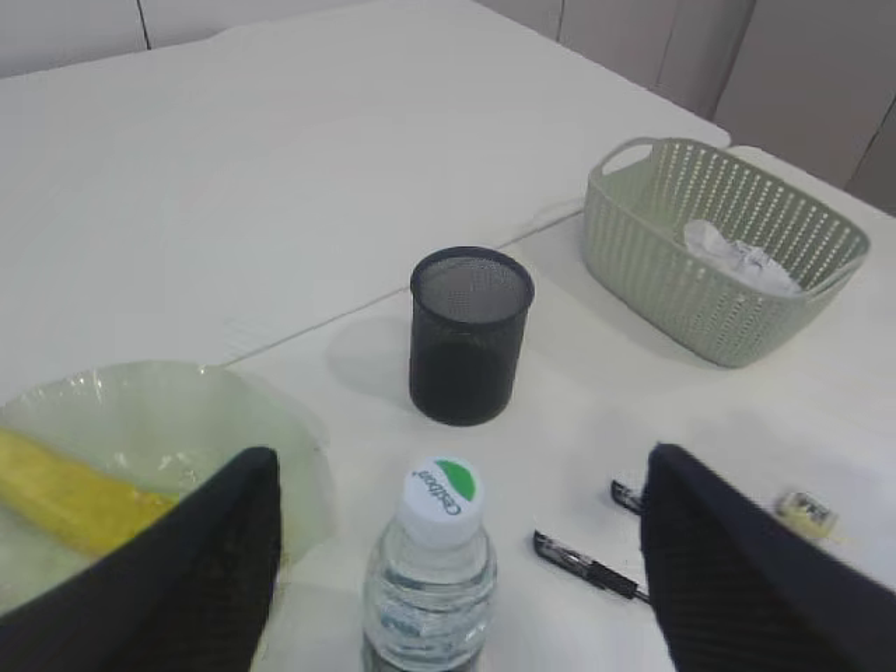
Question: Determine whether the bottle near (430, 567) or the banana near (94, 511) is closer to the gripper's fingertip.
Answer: bottle

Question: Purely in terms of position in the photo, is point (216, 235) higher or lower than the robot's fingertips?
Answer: higher

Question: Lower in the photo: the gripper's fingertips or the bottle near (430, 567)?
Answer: the bottle near (430, 567)

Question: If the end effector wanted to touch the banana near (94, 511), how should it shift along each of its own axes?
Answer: left by 20.3 cm, down by 17.0 cm and forward by 22.1 cm

